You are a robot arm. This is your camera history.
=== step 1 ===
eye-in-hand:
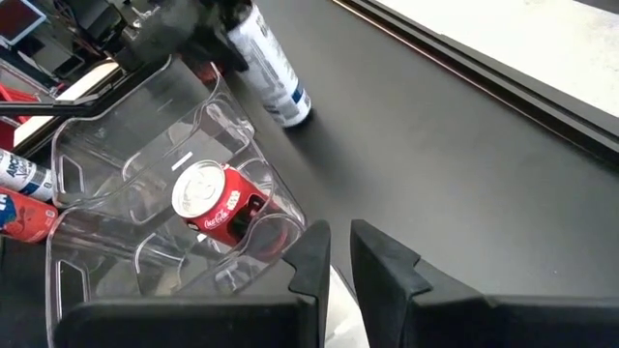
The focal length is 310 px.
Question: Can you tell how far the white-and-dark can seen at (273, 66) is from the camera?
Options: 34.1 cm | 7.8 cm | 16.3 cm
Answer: 34.1 cm

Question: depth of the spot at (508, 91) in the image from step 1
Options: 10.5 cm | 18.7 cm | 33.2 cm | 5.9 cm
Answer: 33.2 cm

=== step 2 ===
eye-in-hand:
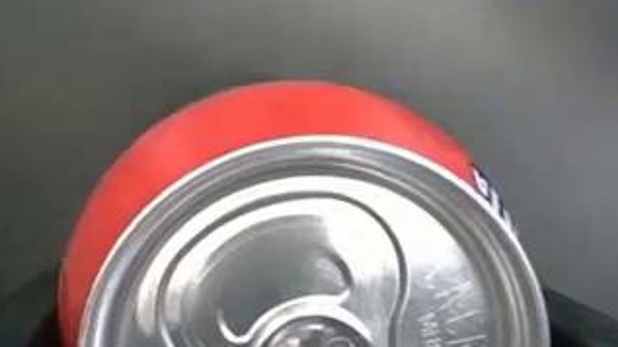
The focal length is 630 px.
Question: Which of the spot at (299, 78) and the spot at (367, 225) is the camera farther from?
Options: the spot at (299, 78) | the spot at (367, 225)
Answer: the spot at (299, 78)

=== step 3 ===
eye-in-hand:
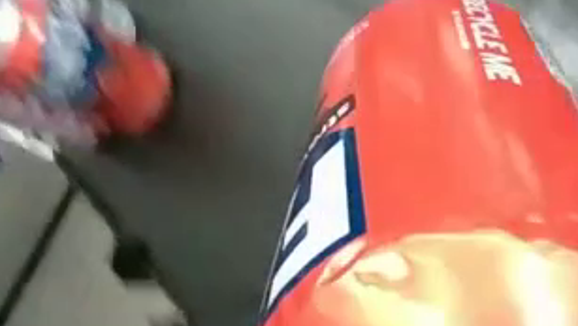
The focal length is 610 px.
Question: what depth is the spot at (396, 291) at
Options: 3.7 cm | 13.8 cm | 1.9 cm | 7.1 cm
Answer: 7.1 cm

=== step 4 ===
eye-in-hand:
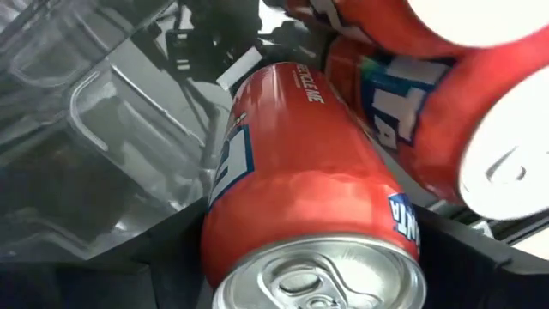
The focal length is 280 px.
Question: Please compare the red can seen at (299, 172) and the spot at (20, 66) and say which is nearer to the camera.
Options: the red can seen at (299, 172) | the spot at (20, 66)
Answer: the red can seen at (299, 172)

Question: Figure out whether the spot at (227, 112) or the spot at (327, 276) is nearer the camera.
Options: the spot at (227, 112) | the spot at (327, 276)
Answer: the spot at (327, 276)

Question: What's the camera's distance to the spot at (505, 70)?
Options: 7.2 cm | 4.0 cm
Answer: 7.2 cm

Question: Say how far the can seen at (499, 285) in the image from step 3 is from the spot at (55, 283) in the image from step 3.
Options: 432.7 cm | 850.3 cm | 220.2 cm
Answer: 220.2 cm

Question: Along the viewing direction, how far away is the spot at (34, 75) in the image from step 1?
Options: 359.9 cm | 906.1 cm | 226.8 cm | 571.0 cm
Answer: 226.8 cm

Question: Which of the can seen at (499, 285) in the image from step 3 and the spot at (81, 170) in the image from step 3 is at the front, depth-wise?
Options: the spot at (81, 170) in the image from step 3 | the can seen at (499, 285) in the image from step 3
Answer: the can seen at (499, 285) in the image from step 3

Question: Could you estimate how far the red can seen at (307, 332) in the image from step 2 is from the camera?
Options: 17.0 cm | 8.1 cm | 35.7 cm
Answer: 8.1 cm

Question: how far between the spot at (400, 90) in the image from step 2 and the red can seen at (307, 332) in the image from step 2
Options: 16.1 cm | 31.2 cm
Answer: 16.1 cm

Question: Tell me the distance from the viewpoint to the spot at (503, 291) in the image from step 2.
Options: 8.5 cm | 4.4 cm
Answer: 8.5 cm

